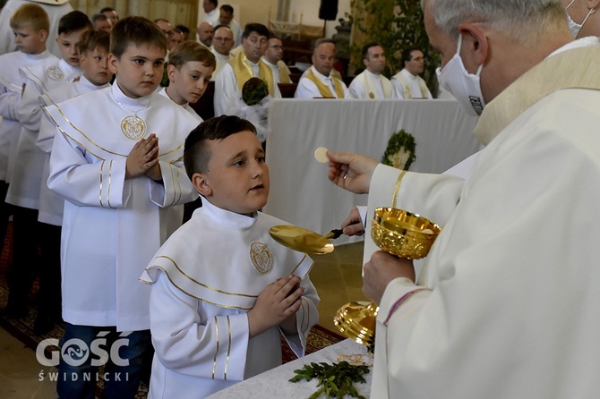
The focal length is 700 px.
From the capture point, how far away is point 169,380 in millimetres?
2131

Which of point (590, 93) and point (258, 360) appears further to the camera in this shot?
point (258, 360)

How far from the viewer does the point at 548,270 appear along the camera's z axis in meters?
1.14

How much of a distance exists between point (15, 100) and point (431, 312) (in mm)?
3744

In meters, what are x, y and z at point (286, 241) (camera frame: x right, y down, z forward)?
(-0.04, 0.12, 1.93)

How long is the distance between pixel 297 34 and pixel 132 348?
1283 cm

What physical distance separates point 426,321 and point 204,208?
3.87 ft

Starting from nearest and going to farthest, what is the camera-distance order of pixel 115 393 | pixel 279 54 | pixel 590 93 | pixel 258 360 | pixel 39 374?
pixel 590 93, pixel 258 360, pixel 115 393, pixel 39 374, pixel 279 54

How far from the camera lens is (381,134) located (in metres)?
6.03

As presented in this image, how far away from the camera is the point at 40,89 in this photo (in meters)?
3.99

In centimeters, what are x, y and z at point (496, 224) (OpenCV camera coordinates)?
(33, 4, 116)

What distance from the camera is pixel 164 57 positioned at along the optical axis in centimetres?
305

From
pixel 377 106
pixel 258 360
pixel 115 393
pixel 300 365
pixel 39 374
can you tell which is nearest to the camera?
pixel 300 365

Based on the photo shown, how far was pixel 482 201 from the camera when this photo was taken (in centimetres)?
119

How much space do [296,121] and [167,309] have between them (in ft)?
10.8

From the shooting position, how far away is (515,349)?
116cm

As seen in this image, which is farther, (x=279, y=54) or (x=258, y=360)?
(x=279, y=54)

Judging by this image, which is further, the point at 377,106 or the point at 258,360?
the point at 377,106

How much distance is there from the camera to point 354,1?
446 inches

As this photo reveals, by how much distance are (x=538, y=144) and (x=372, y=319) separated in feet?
2.19

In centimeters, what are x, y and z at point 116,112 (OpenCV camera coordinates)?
(-76, -36, 293)

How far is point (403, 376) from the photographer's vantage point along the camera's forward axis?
122cm

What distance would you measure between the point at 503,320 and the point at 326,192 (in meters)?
4.53
